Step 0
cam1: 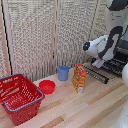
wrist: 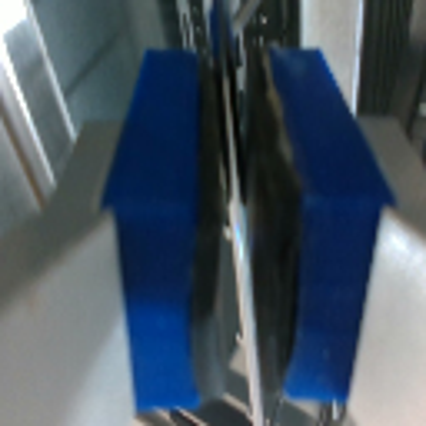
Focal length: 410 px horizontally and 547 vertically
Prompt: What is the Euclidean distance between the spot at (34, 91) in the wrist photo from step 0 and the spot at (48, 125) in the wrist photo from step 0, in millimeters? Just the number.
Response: 9

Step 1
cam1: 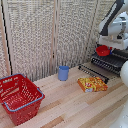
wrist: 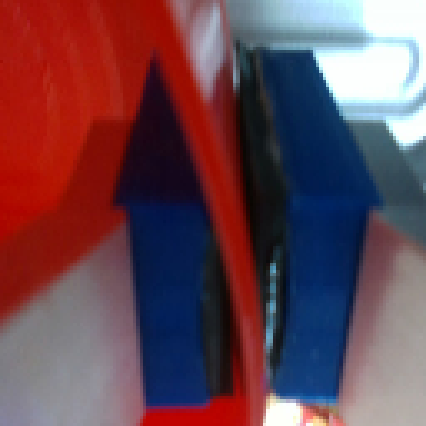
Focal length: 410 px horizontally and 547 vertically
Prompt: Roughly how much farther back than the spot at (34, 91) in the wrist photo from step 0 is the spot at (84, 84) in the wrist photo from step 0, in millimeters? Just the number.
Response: 24

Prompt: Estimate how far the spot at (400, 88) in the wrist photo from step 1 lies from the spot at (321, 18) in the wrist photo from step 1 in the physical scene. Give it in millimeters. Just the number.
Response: 57

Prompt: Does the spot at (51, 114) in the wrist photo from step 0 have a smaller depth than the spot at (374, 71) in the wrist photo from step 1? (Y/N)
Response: Y

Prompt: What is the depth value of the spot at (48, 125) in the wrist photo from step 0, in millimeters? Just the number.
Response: 129

